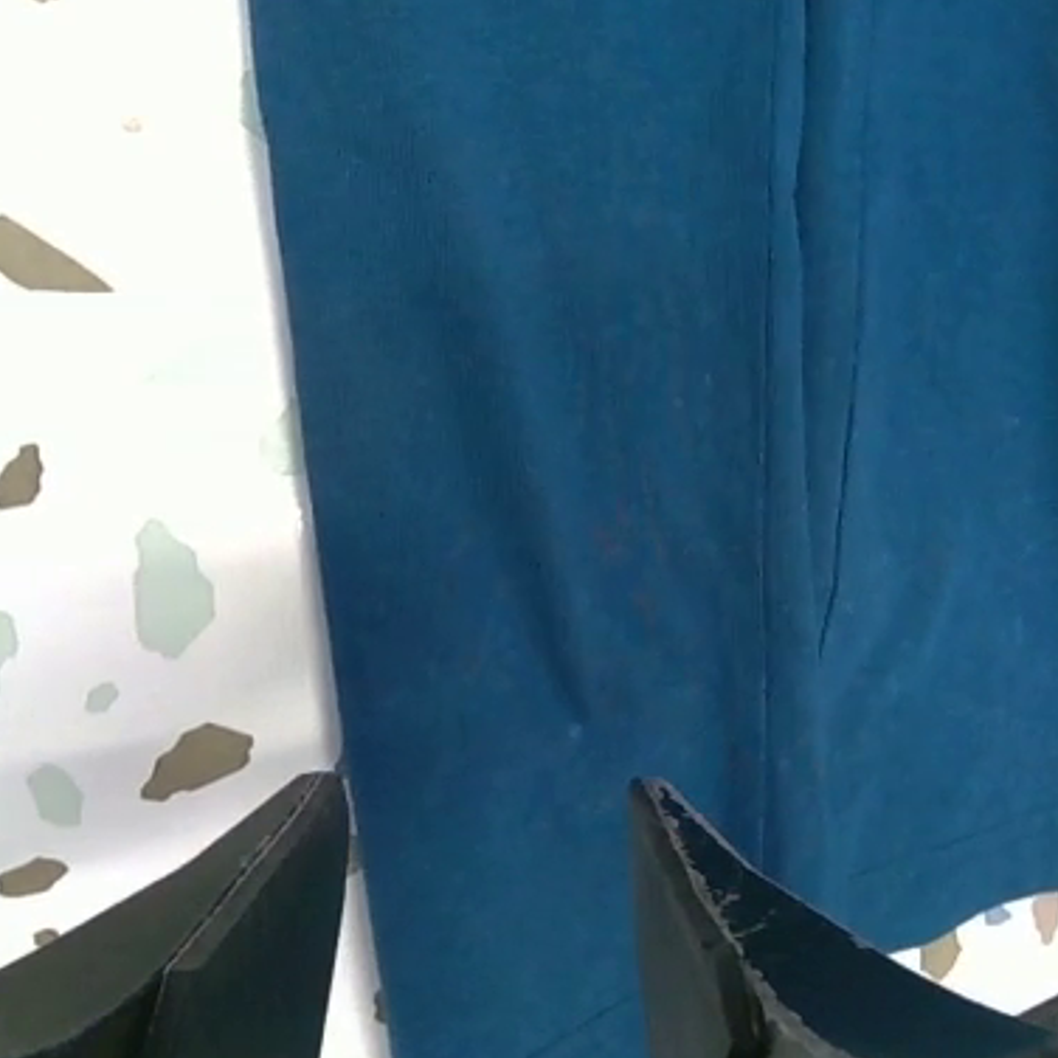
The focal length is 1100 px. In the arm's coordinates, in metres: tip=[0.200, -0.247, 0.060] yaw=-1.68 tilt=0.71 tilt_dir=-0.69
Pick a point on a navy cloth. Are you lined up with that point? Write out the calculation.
Navy cloth: pixel (735, 274)
Where the gripper would land, going straight down: (372, 691)
Gap right in the picture: about 0.070 m
Gap up in the picture: about 0.071 m
Picture right, in the arm's axes = (cos(yaw), sin(yaw)) = (cos(-1.68), sin(-1.68)) = (-0.109, -0.994)
Picture up, in the arm's axes = (-sin(yaw), cos(yaw)) = (0.994, -0.109)
Move = gap right * picture right + gap up * picture up = 0.070 * (-0.109, -0.994) + 0.071 * (0.994, -0.109) = (0.063, -0.077) m
Target = tip + move = (0.200, -0.247) + (0.063, -0.077) = (0.263, -0.324) m
Length of the move = sqrt(0.063^2 + (-0.077)^2) = 0.099 m
Lined up (within 0.02 m)? 0.099 >= 0.02, so no
